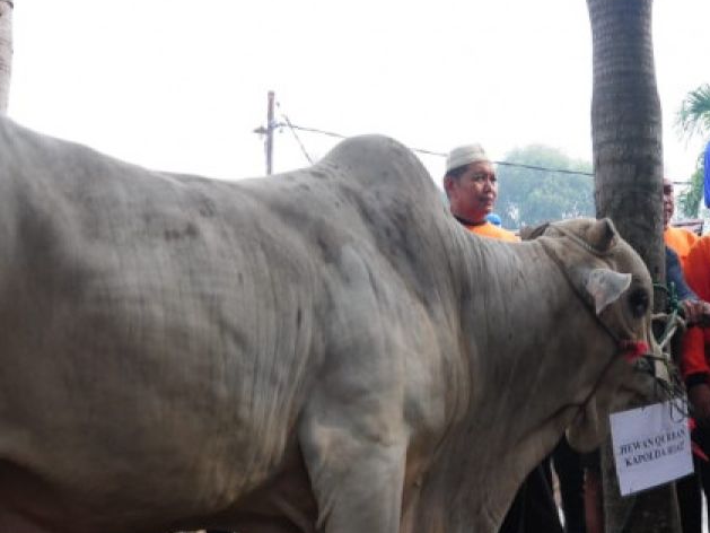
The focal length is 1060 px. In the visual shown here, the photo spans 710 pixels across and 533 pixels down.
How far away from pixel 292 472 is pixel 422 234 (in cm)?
94

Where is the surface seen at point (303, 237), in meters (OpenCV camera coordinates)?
(-0.16, -0.09, 3.31)

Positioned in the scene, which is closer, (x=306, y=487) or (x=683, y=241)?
(x=306, y=487)

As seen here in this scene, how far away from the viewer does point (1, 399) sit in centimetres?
262

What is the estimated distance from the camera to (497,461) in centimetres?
390

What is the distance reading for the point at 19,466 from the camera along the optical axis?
109 inches

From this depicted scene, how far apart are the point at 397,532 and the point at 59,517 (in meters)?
0.97

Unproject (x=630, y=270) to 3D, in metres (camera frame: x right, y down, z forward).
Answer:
(1.08, 0.01, 4.09)

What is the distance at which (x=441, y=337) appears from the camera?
3.53 meters

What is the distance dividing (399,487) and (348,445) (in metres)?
0.22

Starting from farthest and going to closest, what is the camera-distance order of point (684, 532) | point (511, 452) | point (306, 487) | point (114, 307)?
point (684, 532) → point (511, 452) → point (306, 487) → point (114, 307)

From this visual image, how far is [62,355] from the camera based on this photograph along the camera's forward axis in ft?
8.73

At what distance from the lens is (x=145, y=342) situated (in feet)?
9.11

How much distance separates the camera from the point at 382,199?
3630 mm

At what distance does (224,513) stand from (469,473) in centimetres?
98

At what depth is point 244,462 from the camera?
301cm

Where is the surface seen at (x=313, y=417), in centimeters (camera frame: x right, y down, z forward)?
(-12, 44, 312)

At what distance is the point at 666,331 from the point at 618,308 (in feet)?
1.10

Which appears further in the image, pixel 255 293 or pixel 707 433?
pixel 707 433

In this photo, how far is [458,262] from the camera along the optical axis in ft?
12.2

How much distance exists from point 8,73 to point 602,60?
4094mm

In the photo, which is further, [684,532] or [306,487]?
[684,532]

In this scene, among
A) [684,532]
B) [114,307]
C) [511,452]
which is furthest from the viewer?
[684,532]
